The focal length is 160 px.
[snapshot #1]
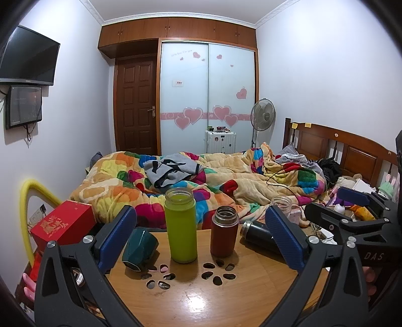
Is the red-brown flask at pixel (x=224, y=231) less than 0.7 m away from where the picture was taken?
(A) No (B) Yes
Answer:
B
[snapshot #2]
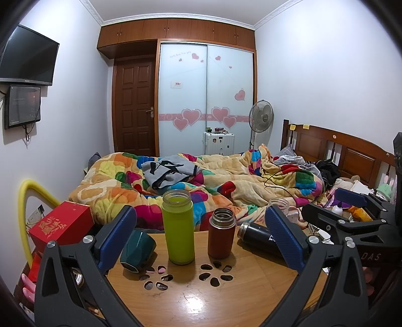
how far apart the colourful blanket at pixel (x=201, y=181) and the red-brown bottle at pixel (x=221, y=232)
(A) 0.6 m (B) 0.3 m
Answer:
A
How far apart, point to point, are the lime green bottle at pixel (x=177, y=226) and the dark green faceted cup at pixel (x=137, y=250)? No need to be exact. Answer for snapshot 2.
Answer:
0.1 m.
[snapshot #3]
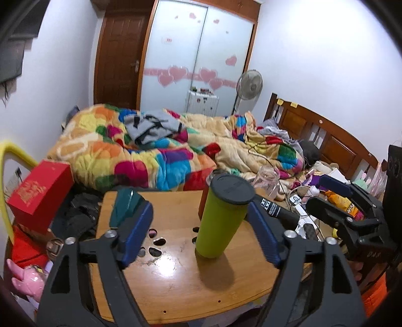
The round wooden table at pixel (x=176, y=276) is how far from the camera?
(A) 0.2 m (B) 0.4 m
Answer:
A
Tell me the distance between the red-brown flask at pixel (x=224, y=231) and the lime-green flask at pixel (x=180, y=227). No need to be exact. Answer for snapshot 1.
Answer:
0.1 m.
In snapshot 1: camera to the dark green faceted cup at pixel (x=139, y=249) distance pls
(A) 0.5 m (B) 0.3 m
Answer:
B
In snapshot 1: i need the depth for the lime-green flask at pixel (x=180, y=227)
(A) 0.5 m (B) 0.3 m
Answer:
B
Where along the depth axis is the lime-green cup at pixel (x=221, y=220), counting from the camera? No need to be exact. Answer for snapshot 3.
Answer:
0.2 m.
